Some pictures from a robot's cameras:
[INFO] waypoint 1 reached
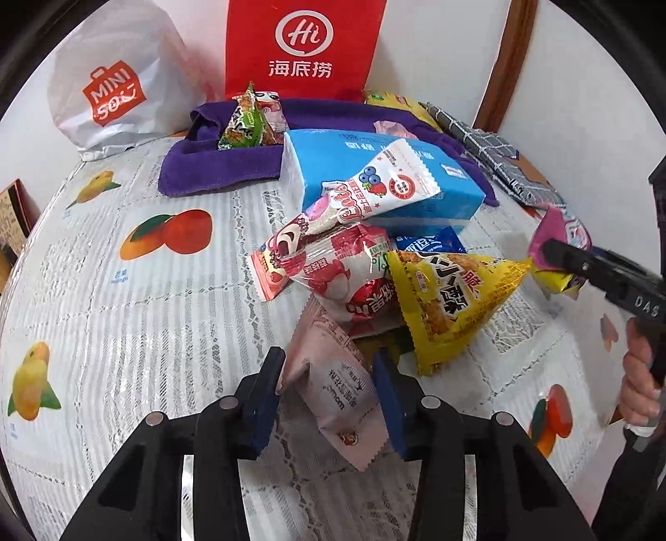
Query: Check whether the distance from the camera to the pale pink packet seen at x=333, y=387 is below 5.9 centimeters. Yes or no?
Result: no
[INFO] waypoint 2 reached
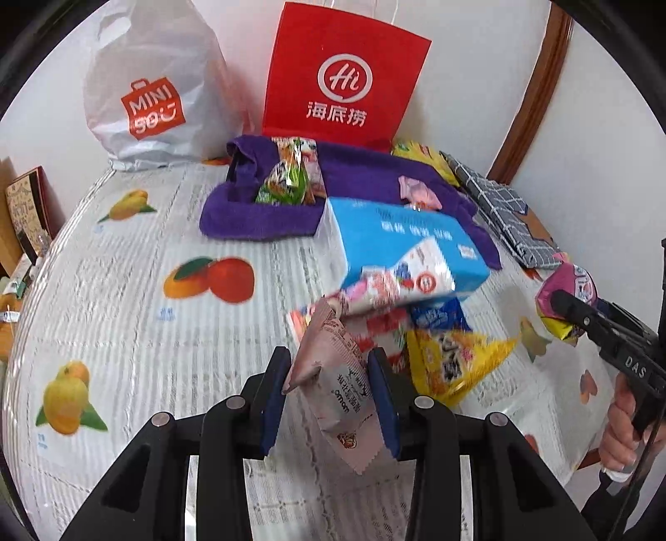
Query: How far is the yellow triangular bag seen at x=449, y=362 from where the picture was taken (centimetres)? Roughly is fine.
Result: Estimated at 16 centimeters.
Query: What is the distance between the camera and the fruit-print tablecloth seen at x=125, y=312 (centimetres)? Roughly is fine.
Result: The fruit-print tablecloth seen at x=125, y=312 sits about 16 centimeters away.
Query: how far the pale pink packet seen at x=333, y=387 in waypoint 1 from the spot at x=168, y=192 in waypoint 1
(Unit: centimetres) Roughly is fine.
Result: 21 centimeters or so.
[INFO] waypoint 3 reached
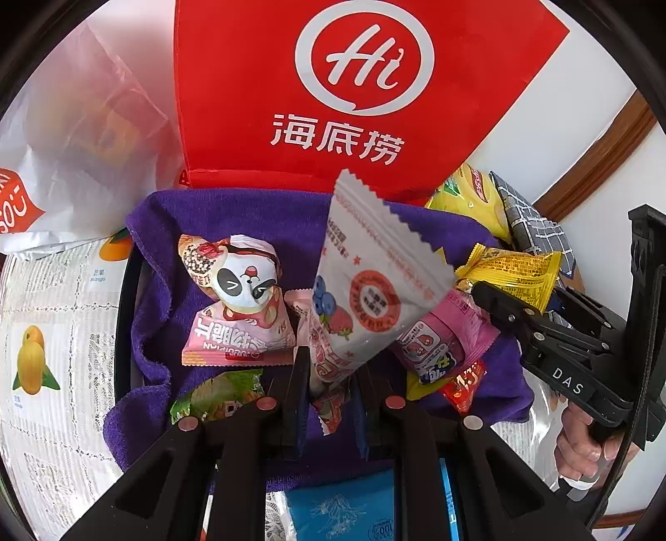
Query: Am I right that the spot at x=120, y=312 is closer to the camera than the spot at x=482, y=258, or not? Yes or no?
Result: yes
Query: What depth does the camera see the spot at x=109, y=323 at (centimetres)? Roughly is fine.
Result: I'd estimate 14 centimeters.
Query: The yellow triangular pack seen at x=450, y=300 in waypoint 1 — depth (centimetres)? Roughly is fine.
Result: Depth: 12 centimeters.
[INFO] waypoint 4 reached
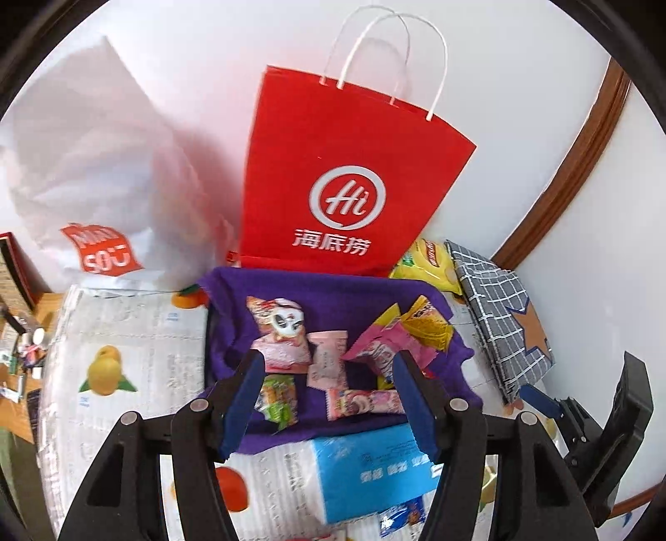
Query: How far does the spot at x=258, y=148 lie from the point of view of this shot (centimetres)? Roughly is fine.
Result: That's 20 centimeters.
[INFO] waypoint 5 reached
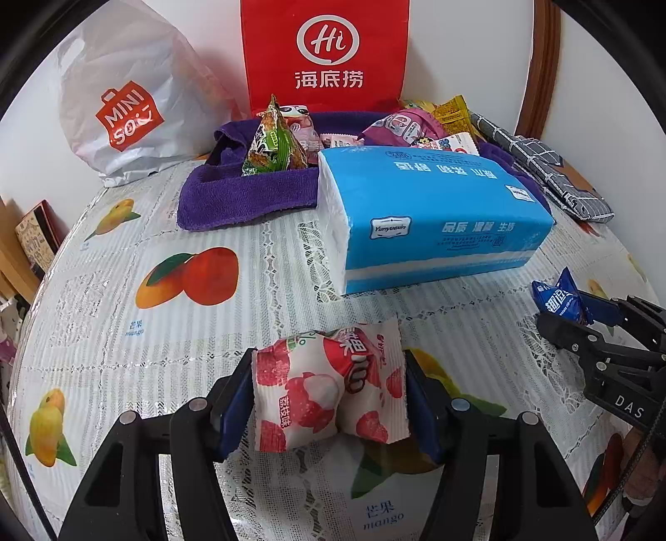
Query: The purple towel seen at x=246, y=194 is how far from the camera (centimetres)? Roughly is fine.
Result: Estimated at 17 centimeters.
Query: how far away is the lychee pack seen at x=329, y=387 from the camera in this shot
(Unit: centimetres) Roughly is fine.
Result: About 8 centimeters.
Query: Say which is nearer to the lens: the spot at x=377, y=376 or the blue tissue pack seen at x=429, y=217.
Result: The spot at x=377, y=376 is closer.
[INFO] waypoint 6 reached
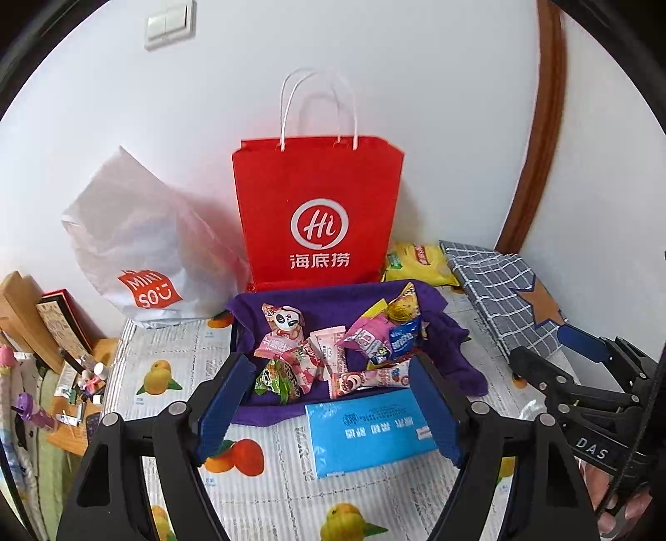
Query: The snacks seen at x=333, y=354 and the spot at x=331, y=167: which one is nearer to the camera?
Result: The spot at x=331, y=167.
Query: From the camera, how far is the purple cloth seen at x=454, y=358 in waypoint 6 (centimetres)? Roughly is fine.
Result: Maybe 34 centimeters.
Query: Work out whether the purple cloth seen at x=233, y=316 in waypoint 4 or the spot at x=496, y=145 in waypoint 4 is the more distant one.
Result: It's the spot at x=496, y=145 in waypoint 4.
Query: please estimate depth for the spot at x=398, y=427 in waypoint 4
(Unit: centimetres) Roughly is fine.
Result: That's 22 centimeters.
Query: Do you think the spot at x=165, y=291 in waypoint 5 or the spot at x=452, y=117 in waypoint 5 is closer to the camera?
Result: Going with the spot at x=165, y=291 in waypoint 5.
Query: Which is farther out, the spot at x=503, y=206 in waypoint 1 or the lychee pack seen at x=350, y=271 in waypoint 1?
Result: The farther one is the spot at x=503, y=206 in waypoint 1.
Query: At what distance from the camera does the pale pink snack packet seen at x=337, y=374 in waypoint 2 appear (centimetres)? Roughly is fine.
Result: Its depth is about 11 centimeters.
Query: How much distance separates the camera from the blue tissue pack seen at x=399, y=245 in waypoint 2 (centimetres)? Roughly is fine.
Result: The camera is 19 centimeters from the blue tissue pack seen at x=399, y=245 in waypoint 2.
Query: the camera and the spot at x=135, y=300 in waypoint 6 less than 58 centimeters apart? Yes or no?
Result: yes
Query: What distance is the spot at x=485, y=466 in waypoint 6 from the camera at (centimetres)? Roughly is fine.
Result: Maybe 5 centimeters.
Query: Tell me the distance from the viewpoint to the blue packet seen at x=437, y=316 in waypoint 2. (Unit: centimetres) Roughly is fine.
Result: 21 centimeters or so.
